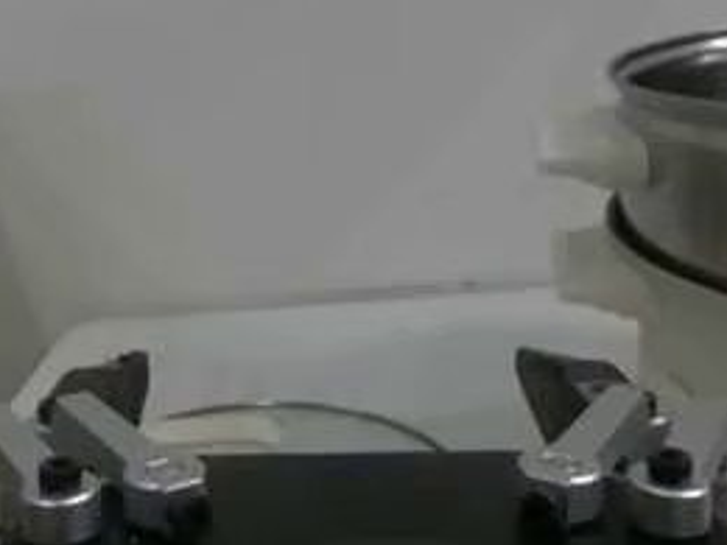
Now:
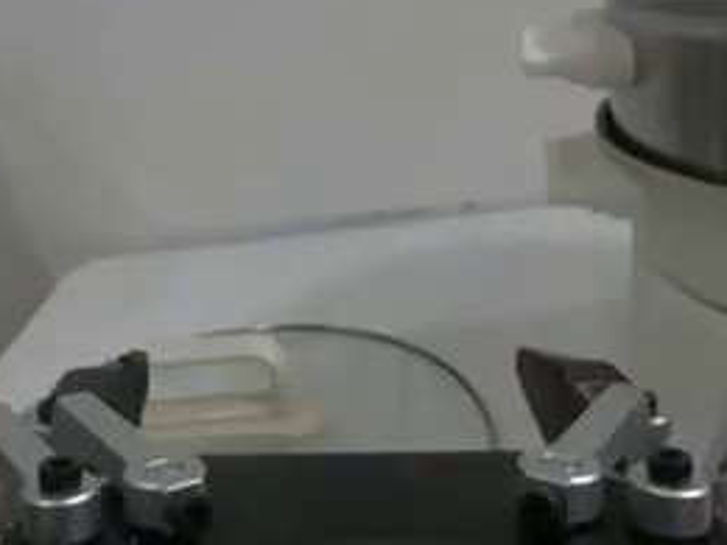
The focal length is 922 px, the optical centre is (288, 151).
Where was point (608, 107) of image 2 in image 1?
[618, 203]
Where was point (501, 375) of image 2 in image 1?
hidden
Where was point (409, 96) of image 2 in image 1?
[414, 170]
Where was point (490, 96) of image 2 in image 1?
[495, 174]
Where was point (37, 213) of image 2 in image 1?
[37, 272]
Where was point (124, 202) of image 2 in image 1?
[124, 264]
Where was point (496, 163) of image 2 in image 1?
[498, 240]
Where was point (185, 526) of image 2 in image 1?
on the gripper
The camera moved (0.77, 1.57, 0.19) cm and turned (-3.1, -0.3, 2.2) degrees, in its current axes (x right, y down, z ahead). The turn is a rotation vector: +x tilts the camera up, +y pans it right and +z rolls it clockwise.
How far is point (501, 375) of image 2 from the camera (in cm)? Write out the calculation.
Same point in image 1: hidden, so can't triangulate
Estimated depth ≈ 51.3 cm
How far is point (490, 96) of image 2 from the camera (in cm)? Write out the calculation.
Same point in image 1: (495, 174)
Lens distortion: small
Without the rotation = (495, 174) rotated by (3.1, 0.3, -2.2) degrees = (500, 116)
Parallax in y = 116 - 96 = 20 px
Pixels from centre = 116 - 151 = -35 px
Depth = (focal length · move down - pixels from centre · move ahead) / parallax = (922 · 1.57 - (-35) · 0.19) / 20 = (1447.54 - (-6.65)) / 20 = 1454.19 / 20 = 72.7 cm
